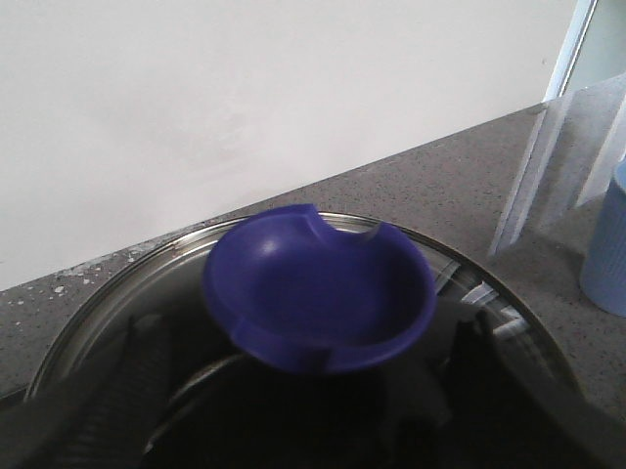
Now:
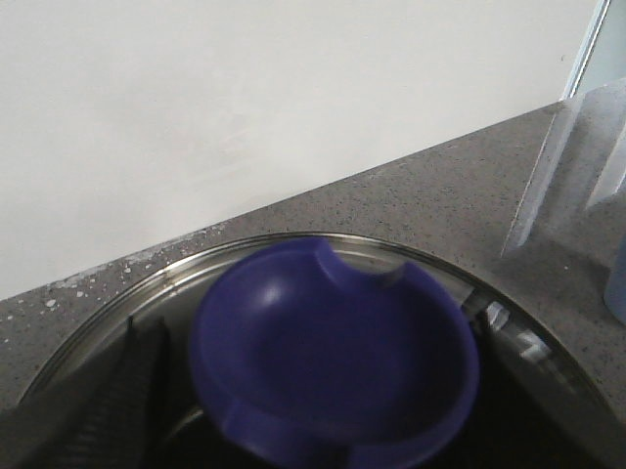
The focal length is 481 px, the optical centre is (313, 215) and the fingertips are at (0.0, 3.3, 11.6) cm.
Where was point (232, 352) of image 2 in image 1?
[236, 288]
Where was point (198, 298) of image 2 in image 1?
[203, 263]
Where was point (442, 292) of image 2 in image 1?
[411, 245]
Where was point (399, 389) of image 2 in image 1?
[372, 316]
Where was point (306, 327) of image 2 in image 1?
[296, 272]
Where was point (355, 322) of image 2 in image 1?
[337, 269]
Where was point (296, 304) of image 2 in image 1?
[289, 255]
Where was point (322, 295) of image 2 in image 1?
[310, 249]
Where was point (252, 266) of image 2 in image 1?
[252, 225]
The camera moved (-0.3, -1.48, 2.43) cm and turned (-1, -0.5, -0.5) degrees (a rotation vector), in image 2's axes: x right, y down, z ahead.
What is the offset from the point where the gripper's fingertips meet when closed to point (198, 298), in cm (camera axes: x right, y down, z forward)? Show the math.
In image 1: (203, 263)
Lens distortion: small
Corrected for the turn = (203, 263) rotated by (1, 0.5, 0.5) degrees = (207, 254)
Shift in y = 254 - 298 = -44 px
Pixels from centre = 254 - 215 = 39 px
Depth = (focal length * move down - pixels from centre * move ahead) / shift = (481 * (-1.48) - 39 * 2.43) / (-44) = (-711.88 - 94.77) / (-44) = -806.65 / (-44) = 18.3 cm
Right of the camera = (x - centre x) * depth / focal length = (198 - 313) * 18.3 / 481 = -4.4 cm
Down from the camera = (y - centre y) * depth / focal length = (298 - 215) * 18.3 / 481 = 3.2 cm
From the fingertips = (right, down, depth) - fingertips = (-4.4, 3.2, 18.3) - (0.0, 3.3, 11.6) = (-4.4, -0.1, 6.7) cm
If I closed now, would that point be between the fingertips? no
